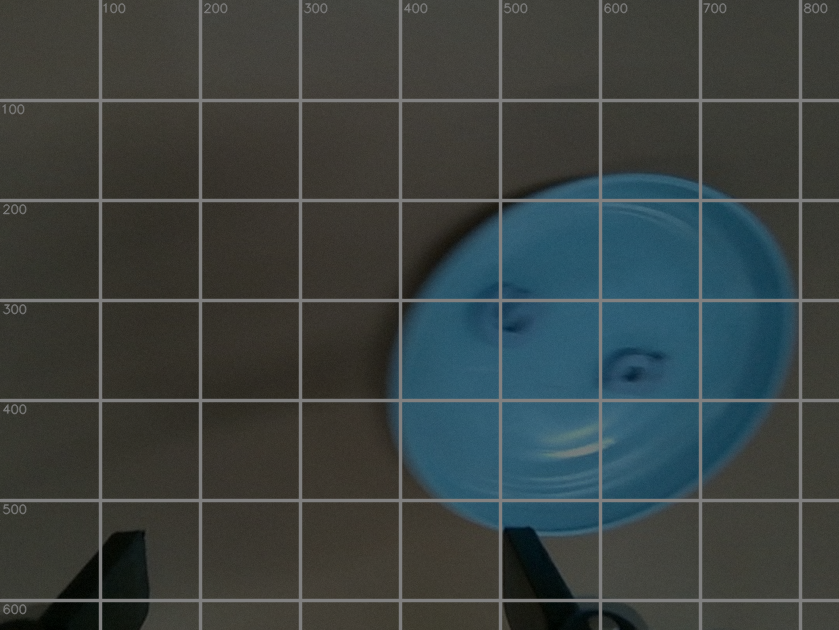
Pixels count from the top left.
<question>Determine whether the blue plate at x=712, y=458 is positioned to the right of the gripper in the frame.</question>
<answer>yes</answer>
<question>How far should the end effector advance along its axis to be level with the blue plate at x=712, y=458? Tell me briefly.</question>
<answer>15 cm more.</answer>
